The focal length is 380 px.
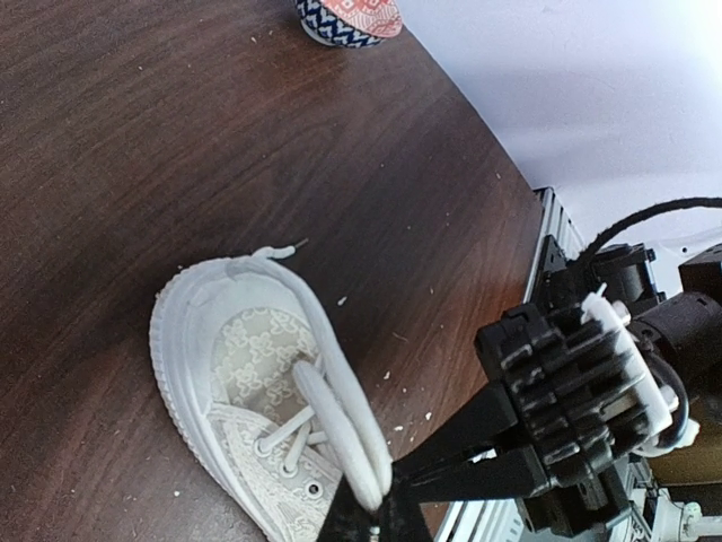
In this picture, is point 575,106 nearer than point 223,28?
No

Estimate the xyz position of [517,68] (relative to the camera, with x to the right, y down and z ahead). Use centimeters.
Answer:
(20.3, -29.6, 44.3)

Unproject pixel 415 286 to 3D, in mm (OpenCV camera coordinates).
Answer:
(37, 3, 314)

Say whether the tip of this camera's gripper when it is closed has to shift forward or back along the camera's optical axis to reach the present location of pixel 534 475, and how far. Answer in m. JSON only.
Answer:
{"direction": "forward", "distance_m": 0.022}

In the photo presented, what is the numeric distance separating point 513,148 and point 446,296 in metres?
0.335

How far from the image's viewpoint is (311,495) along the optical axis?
0.152 metres

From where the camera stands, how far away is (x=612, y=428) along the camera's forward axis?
0.061 metres

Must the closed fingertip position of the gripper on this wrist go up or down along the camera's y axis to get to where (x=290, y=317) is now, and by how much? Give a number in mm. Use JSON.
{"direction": "up", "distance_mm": 36}

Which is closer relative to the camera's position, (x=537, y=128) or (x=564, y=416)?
(x=564, y=416)

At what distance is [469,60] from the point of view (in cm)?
45.5

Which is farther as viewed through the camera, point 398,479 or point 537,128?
point 537,128

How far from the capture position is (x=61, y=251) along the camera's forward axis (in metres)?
0.157

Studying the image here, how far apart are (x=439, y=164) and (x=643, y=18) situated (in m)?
0.359

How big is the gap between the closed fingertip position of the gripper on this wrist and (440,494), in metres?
0.050

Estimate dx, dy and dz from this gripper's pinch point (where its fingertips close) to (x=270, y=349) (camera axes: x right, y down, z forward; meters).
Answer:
(-0.049, -0.021, 0.080)

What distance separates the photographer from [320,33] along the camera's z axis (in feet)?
0.925

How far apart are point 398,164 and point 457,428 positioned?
262 mm

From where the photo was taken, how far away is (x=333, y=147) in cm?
29.4

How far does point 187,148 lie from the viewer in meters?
0.216

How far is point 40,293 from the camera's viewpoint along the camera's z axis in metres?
0.145

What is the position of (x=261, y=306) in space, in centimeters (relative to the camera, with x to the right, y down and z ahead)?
(-5.2, 1.1, 17.6)

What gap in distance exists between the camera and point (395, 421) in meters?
0.268

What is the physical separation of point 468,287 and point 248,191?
0.731 ft

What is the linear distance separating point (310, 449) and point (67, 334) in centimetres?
13.8

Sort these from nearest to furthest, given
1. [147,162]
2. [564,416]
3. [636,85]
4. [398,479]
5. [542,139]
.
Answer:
[564,416], [398,479], [147,162], [636,85], [542,139]

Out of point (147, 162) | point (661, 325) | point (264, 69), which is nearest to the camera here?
point (661, 325)

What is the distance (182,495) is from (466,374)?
9.88 inches
